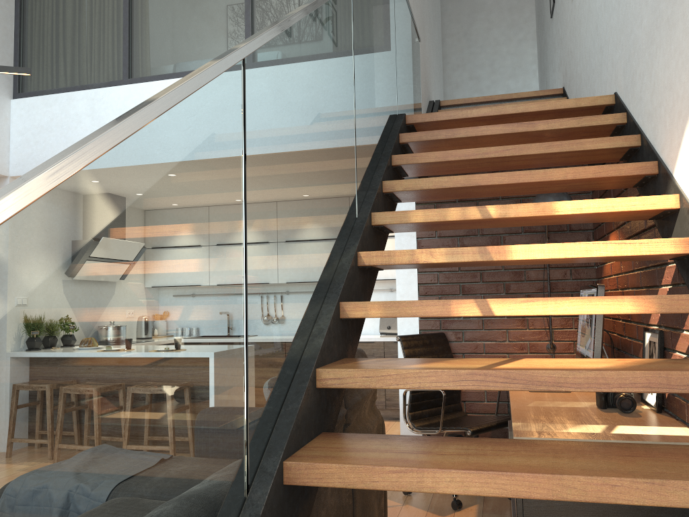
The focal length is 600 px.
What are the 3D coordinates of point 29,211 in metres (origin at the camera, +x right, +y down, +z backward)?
(-0.36, -0.05, -0.69)

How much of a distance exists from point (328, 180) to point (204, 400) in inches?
39.6

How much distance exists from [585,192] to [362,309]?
284 centimetres

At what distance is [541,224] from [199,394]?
178cm

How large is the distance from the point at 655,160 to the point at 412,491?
5.86 feet

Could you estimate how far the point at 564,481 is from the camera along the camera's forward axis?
1166 mm

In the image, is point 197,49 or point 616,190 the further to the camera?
point 197,49

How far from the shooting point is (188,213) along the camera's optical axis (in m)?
1.04

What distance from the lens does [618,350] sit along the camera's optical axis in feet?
11.1

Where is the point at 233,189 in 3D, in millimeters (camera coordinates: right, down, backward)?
(-229, -142, -1225)

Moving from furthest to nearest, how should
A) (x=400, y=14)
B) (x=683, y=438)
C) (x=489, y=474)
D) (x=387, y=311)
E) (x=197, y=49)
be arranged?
(x=197, y=49), (x=400, y=14), (x=683, y=438), (x=387, y=311), (x=489, y=474)

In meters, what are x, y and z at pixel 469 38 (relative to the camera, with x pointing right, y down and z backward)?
(1.78, -3.13, -8.47)

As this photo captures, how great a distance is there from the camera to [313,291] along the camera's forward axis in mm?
1727

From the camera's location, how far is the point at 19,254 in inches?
26.5

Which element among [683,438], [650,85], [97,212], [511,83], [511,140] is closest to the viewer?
[97,212]

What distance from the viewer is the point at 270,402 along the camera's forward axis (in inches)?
54.2

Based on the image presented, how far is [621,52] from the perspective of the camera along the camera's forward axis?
115 inches

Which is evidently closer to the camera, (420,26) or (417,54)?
(417,54)

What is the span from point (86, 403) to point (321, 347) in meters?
0.91

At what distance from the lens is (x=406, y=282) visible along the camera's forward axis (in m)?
4.35

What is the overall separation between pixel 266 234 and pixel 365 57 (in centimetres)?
145

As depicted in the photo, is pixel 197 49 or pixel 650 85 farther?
pixel 197 49

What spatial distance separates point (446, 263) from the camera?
6.71 ft
